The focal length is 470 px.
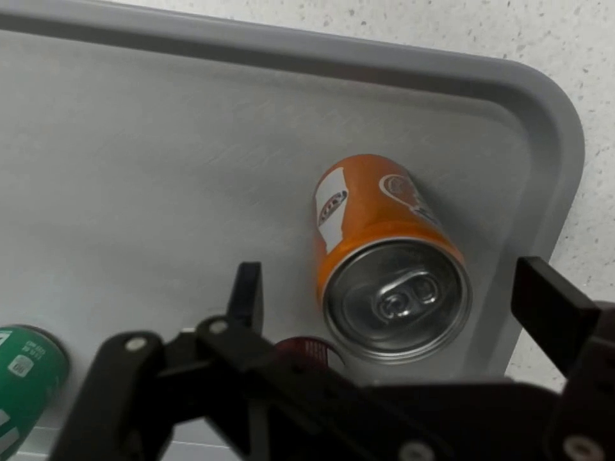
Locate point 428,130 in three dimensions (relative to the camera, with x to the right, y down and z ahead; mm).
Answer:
(64, -53, 248)

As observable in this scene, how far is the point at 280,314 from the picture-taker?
0.294 meters

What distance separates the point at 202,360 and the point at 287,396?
0.107 feet

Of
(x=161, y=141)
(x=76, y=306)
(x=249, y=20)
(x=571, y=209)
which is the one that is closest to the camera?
(x=249, y=20)

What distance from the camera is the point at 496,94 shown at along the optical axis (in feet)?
0.772

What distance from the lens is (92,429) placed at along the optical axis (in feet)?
0.263

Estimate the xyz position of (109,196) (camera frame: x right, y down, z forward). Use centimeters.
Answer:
(-11.1, -1.9, 26.1)

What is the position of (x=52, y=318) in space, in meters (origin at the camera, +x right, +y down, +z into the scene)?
(-0.161, 0.056, 0.294)

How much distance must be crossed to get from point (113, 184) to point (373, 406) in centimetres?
22.1

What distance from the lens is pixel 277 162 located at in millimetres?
254

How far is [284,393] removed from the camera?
8.5 cm

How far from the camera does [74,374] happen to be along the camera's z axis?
312 mm

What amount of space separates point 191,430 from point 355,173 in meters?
0.231

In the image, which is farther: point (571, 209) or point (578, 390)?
point (571, 209)

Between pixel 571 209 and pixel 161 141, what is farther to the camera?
pixel 571 209

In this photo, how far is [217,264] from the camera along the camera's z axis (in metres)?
0.279

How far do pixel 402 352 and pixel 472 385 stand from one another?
0.085 meters

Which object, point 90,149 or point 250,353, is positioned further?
point 90,149

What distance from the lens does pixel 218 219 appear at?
267 millimetres

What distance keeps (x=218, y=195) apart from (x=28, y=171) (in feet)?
0.344

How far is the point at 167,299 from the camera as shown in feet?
0.948

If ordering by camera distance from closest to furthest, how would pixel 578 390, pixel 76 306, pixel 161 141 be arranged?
pixel 578 390 → pixel 161 141 → pixel 76 306
